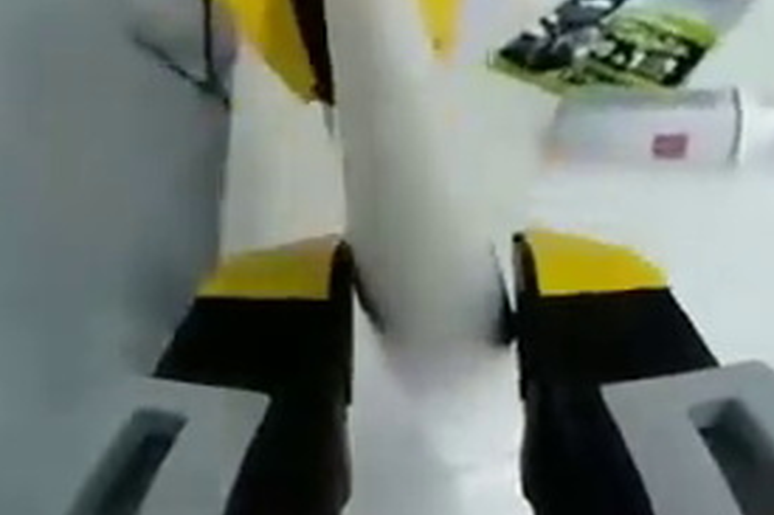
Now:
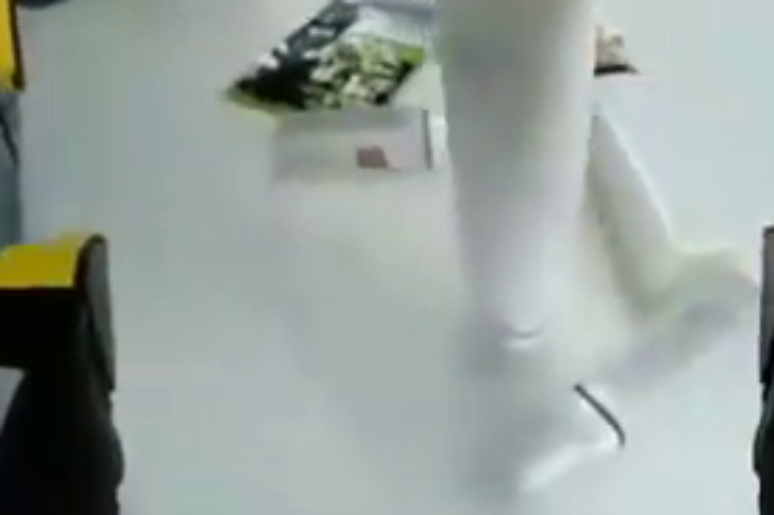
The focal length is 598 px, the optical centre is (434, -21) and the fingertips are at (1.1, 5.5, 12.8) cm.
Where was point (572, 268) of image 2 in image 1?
out of view
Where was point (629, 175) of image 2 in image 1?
out of view
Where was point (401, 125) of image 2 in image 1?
[703, 111]
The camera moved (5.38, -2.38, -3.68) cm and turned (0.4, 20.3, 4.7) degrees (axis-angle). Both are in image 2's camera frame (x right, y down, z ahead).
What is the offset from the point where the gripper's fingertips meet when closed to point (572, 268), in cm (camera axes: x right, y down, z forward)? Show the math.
In image 1: out of view, so can't triangulate
Estimated depth ~ 24.4 cm
Right of the camera ~ 6.3 cm
Down from the camera ~ 13.1 cm
Offset = (right, down, depth) - fingertips = (6.3, 13.1, 24.4) - (1.1, 5.5, 12.8) = (5.2, 7.6, 11.6) cm
If I closed now, would that point be between the fingertips? no
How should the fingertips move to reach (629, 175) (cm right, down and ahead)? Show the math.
In image 1: out of view, so can't triangulate
Estimated depth ~ 24.7 cm
Right of the camera ~ 8.7 cm
Down from the camera ~ 8.8 cm
Offset = (right, down, depth) - fingertips = (8.7, 8.8, 24.7) - (1.1, 5.5, 12.8) = (7.6, 3.3, 11.9) cm
If I closed now, would that point be between the fingertips? no
